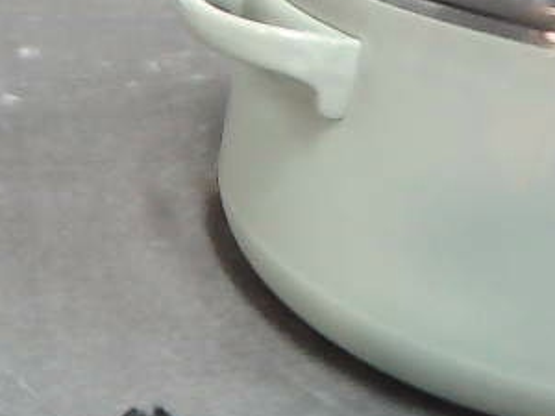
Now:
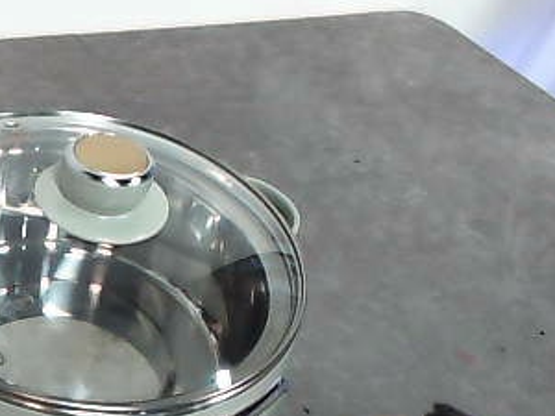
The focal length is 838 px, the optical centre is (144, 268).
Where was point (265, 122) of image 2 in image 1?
out of view
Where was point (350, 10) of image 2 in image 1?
out of view
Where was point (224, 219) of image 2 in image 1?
out of view
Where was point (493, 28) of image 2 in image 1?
out of view
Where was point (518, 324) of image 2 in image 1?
out of view
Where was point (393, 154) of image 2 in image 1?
out of view
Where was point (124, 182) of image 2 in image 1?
out of view
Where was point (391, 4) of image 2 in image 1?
out of view
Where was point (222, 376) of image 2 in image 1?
out of view
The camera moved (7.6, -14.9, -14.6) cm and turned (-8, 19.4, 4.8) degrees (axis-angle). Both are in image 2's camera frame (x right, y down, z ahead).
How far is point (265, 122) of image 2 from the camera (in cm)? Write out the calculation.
Same point in image 1: out of view, so can't triangulate
Depth ≈ 85.7 cm
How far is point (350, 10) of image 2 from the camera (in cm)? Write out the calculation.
Same point in image 1: out of view, so can't triangulate
Depth ≈ 112.3 cm
